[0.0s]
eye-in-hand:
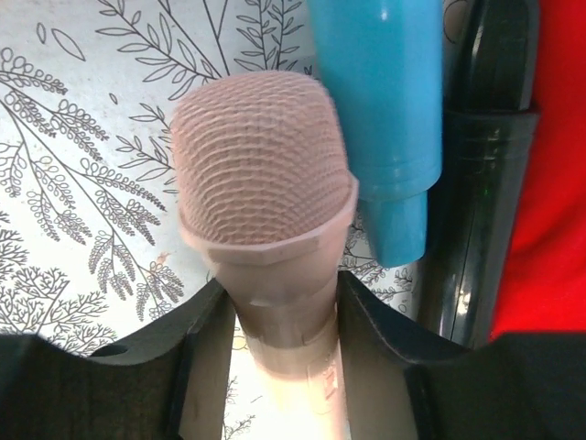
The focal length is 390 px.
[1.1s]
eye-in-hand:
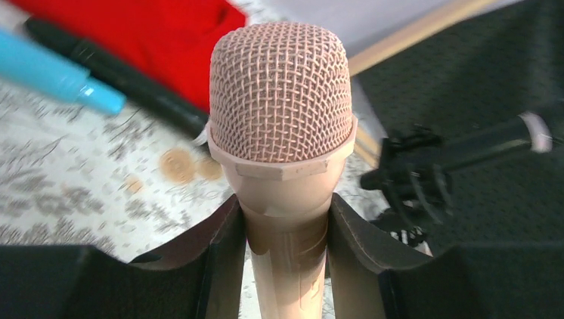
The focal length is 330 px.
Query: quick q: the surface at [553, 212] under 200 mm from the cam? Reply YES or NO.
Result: NO.
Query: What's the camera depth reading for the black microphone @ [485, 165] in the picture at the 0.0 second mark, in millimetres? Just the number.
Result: 118
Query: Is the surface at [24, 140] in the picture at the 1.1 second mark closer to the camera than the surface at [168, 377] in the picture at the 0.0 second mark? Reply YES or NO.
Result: NO.
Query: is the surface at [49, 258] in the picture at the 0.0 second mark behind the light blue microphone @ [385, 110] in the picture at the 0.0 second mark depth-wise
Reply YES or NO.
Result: YES.
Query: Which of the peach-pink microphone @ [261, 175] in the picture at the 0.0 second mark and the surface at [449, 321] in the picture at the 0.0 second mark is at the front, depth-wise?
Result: peach-pink microphone @ [261, 175] in the picture at the 0.0 second mark
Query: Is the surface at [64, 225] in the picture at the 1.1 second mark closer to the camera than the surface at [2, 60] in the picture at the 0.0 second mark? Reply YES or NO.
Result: NO.
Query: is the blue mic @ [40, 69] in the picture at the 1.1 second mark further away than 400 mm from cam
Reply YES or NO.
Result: NO.
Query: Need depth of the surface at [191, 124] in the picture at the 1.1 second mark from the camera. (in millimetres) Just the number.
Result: 333
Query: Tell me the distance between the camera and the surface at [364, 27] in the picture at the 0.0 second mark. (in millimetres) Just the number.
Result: 93
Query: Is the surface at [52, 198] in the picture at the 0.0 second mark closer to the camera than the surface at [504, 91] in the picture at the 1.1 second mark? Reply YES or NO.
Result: YES.
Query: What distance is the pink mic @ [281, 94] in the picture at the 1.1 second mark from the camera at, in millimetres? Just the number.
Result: 87
